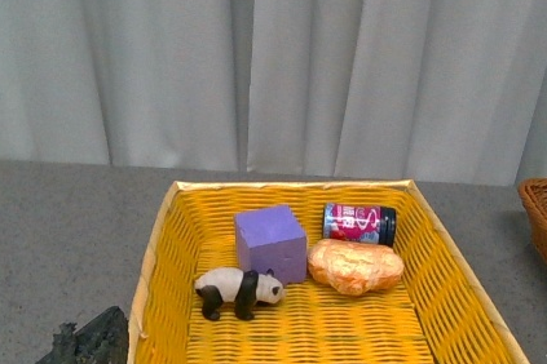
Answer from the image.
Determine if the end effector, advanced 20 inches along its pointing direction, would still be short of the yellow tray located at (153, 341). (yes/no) No.
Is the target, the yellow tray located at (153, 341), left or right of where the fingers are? Left.
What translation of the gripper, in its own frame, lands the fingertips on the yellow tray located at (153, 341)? 4.4 inches to the left / 7.9 inches down / 8.6 inches forward.
